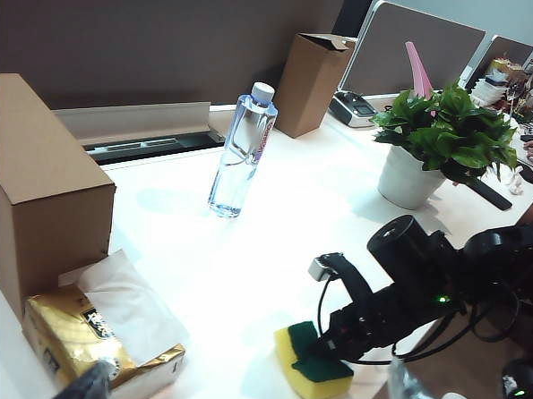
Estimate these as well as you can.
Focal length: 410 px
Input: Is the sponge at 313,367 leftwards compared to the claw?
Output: nope
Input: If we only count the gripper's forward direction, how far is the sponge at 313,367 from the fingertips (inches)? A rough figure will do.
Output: 11
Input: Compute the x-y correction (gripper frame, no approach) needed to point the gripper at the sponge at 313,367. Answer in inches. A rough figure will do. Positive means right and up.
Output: 1, -13
